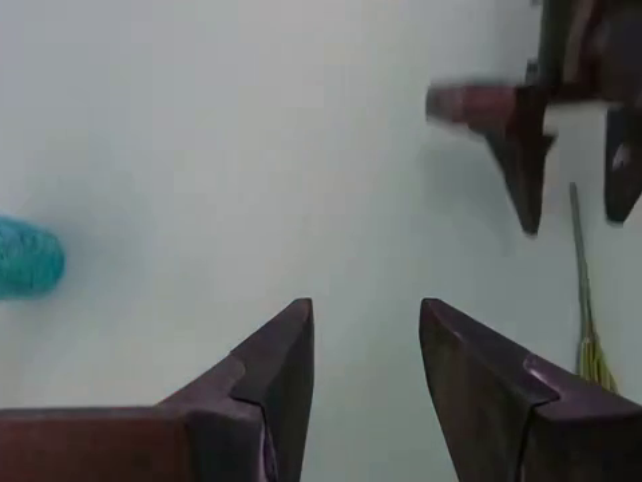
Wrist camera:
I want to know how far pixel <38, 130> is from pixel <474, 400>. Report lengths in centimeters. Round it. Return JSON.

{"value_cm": 36}

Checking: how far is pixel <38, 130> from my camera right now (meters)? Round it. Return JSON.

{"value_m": 0.33}

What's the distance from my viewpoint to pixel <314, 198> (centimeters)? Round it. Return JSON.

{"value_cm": 34}

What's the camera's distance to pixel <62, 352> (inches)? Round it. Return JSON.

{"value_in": 12}

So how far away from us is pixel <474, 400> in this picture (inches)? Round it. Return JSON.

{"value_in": 3}

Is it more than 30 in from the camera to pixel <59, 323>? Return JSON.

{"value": false}

